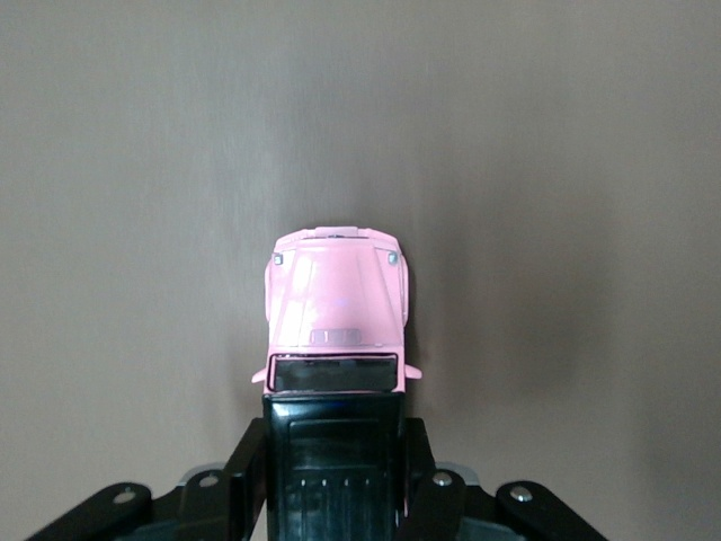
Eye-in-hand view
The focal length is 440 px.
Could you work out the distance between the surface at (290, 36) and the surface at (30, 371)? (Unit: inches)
I'd say 6.6 inches.
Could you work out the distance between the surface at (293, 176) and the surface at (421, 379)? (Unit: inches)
I'd say 3.8 inches.
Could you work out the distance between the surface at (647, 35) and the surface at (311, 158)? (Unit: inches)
I'd say 5.5 inches.
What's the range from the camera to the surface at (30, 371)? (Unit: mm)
Around 174 millimetres.
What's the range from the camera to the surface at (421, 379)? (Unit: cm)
17.6 centimetres from the camera.
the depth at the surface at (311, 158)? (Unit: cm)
It's roughly 17.0 centimetres from the lens.
